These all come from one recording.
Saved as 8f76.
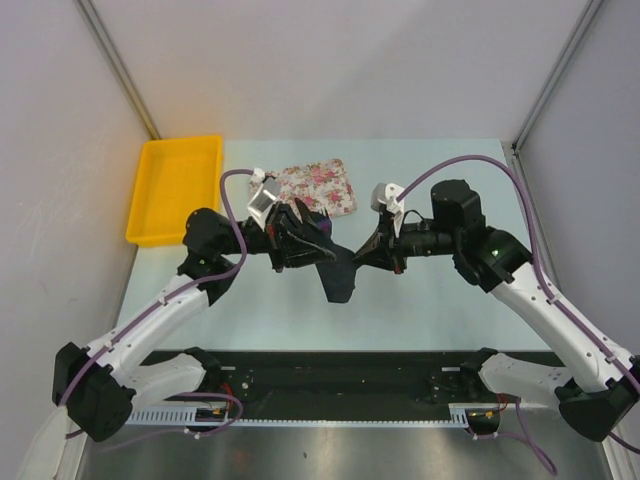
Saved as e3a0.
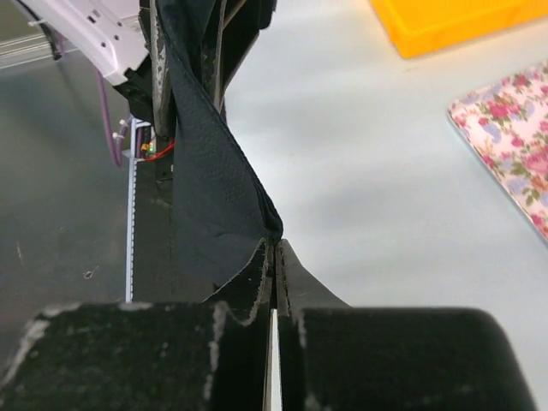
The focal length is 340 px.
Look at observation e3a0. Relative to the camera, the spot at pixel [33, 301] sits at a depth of 48.5 centimeters.
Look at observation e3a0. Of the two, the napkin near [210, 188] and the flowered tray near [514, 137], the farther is the flowered tray.
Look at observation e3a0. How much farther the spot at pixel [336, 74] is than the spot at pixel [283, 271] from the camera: 45.9 centimeters.
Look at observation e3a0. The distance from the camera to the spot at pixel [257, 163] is 52.2 centimeters.
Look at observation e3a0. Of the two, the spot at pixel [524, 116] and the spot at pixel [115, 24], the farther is the spot at pixel [524, 116].
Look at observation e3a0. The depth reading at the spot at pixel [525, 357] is 37.3 centimeters.
